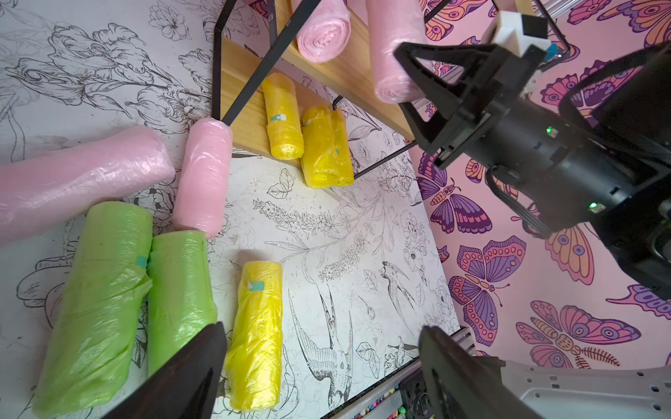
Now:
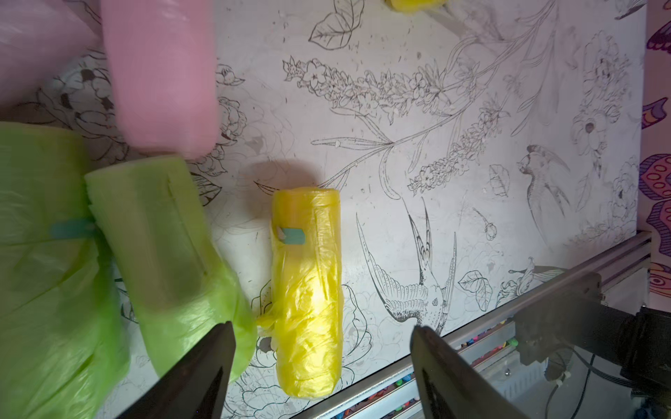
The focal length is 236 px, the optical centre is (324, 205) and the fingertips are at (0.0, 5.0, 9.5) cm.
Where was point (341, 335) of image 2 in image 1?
[281, 364]
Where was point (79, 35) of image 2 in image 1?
[169, 175]
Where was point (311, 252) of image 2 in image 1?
[267, 296]
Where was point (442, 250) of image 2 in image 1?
[342, 323]
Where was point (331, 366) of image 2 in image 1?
[275, 382]
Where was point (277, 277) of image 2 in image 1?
[242, 317]
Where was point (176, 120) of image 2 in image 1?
[207, 216]
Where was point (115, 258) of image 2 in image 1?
[158, 284]
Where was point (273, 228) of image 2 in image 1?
[243, 283]
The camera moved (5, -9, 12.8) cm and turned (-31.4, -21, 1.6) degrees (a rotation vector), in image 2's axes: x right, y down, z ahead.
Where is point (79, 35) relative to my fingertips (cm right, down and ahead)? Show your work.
Match in image 1: (169, 175)
Lens distortion: small
Corrected for the turn = (169, 175) rotated by (31.4, 21, -1.6) degrees = (251, 40)
Parallax in x = 251 - 79 = 172 px
Pixels from centre = 251 - 324 = -73 px
Depth = (focal length × move right - pixels from centre × move ahead) / parallax = (236 × 5 - (-73) × 12.8) / 172 = (1180 - (-934.4)) / 172 = 2114.4 / 172 = 12.3 cm
Right of the camera ≈ -12.9 cm
Down from the camera ≈ -8.4 cm
Offset = (right, down, depth) - fingertips = (-12.9, -8.4, 12.3) - (0.0, 5.0, 9.5) = (-12.9, -13.4, 2.8) cm
Between the fingers? no
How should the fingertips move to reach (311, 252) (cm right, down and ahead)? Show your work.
Match in image 1: (267, 296)
Lens distortion: small
Corrected for the turn = (267, 296) rotated by (31.4, 21, -1.6) degrees = (358, 160)
Parallax in y = 160 - 252 = -92 px
Pixels from centre = 160 - 205 = -45 px
Depth = (focal length × move down - pixels from centre × move ahead) / parallax = (236 × (-9) - (-45) × 12.8) / (-92) = (-2124 - (-576)) / (-92) = -1548 / (-92) = 16.8 cm
Right of the camera ≈ -1.0 cm
Down from the camera ≈ 3.1 cm
Offset = (right, down, depth) - fingertips = (-1.0, 3.1, 16.8) - (0.0, 5.0, 9.5) = (-1.0, -1.9, 7.3) cm
Between the fingers? no
